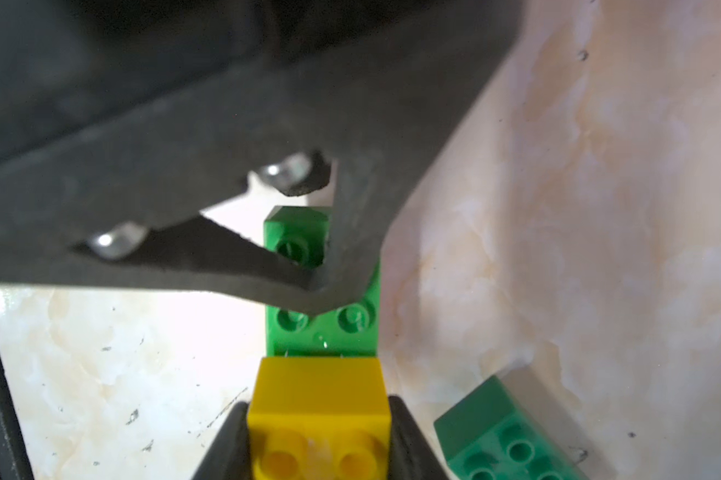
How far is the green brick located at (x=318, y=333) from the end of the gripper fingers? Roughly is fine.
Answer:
22mm.
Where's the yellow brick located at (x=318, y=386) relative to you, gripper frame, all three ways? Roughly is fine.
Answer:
Left: 2mm, up: 14mm, back: 1mm.
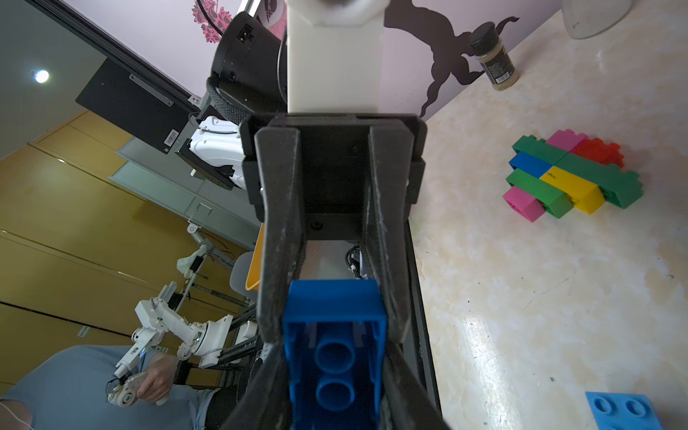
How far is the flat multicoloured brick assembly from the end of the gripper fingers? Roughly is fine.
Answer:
320mm.
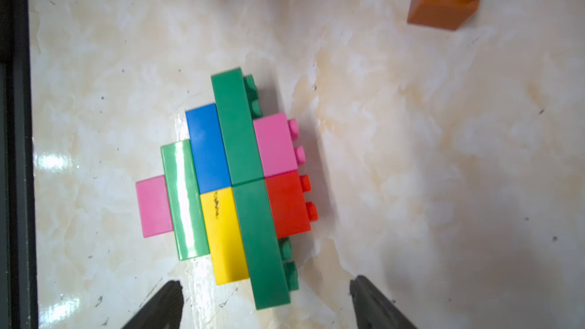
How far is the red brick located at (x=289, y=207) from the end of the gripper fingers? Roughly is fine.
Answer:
43mm.
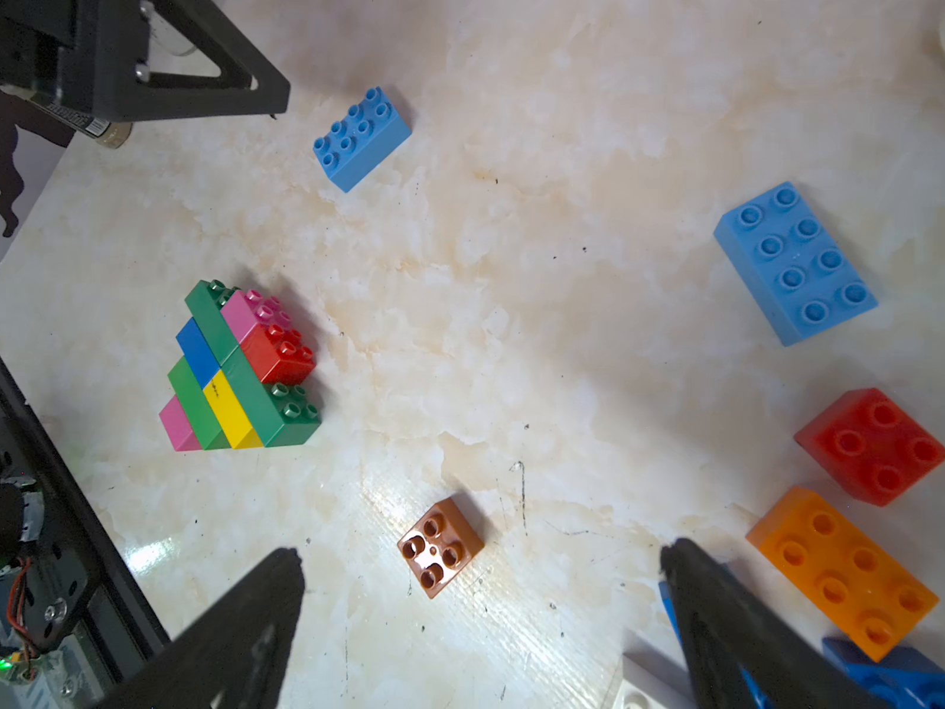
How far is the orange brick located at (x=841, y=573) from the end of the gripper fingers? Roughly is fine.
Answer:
154mm.
